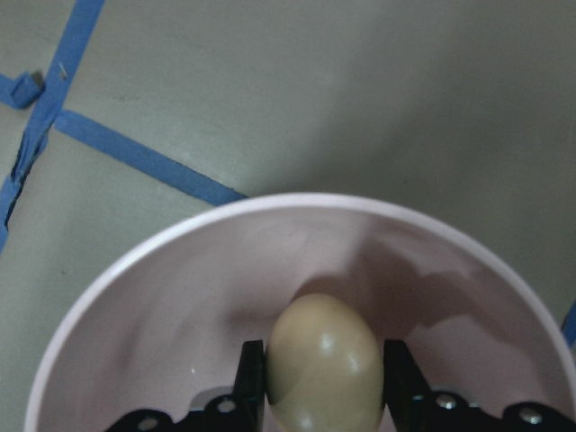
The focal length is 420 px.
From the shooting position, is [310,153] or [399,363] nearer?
[399,363]

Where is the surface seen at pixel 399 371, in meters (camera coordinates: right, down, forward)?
(0.034, 0.050, 0.134)

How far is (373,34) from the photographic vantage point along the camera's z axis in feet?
0.536

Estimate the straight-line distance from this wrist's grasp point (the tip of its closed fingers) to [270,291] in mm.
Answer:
35

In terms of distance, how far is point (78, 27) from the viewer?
161 millimetres

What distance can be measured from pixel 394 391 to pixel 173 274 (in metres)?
0.084

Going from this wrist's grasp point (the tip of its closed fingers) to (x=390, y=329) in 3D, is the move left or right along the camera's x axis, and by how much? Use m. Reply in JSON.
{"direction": "right", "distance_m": 0.027}

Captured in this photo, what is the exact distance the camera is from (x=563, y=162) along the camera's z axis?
172mm

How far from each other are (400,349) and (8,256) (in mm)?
161

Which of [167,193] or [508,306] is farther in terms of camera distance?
[167,193]

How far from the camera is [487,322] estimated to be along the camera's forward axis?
144 millimetres

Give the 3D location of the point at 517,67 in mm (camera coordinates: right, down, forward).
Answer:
(90, -59, 166)

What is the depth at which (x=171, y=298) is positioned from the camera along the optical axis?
14.9 centimetres

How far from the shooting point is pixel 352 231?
14.9cm

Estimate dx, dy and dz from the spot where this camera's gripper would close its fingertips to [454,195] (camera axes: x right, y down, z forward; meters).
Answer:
(0.056, -0.067, 0.012)

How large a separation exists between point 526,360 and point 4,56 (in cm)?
22.3

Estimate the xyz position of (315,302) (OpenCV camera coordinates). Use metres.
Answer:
(0.008, 0.031, 0.148)

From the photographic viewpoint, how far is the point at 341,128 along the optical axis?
0.551 feet

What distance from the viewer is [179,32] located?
0.162 metres

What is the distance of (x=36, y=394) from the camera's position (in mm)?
105

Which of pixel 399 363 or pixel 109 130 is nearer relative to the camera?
pixel 399 363

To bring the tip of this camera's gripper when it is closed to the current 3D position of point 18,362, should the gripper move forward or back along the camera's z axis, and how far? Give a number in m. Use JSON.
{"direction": "forward", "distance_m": 0.019}

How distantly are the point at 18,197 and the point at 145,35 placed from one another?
0.274 feet

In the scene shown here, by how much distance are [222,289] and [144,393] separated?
4.7 cm

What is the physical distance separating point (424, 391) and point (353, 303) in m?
0.052
